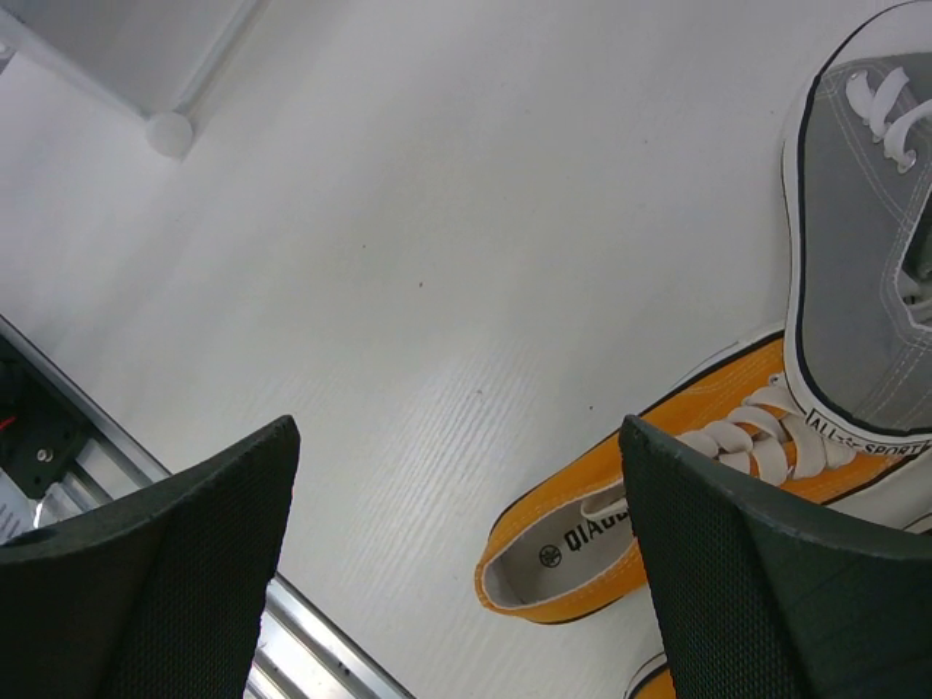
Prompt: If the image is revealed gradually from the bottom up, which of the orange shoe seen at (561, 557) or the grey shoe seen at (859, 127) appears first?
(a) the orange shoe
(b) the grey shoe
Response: a

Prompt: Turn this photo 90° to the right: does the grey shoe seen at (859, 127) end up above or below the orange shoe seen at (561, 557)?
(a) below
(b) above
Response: a

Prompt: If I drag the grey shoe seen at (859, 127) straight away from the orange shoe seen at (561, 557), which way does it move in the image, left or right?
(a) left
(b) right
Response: b

